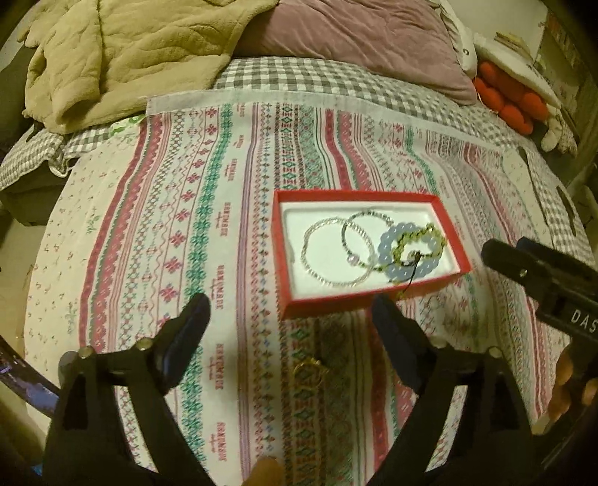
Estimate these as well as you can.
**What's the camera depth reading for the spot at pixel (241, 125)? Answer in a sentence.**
The spot at pixel (241, 125) sits about 29.9cm away.

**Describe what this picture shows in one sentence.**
A red-rimmed box with a white interior holding several bracelets sits on a patterned cloth on a bed, with a small gold-coloured ring-shaped item lying nearby, a pillow and a yellowish blanket behind, and black gripper parts in the foreground.

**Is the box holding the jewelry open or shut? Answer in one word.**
Open

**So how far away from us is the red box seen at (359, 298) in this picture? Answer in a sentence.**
I'd estimate 15.0cm.

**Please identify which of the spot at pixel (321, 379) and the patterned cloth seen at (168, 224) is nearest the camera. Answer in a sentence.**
The spot at pixel (321, 379) is nearer.

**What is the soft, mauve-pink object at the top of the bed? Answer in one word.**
Pillow

